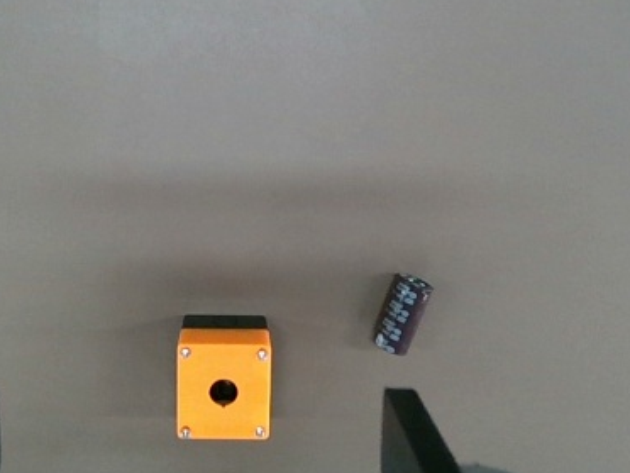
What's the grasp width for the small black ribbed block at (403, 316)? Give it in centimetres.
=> approximately 3.2 cm
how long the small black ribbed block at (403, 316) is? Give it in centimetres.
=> approximately 6.7 cm
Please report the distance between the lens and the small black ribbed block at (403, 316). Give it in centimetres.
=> approximately 53.5 cm
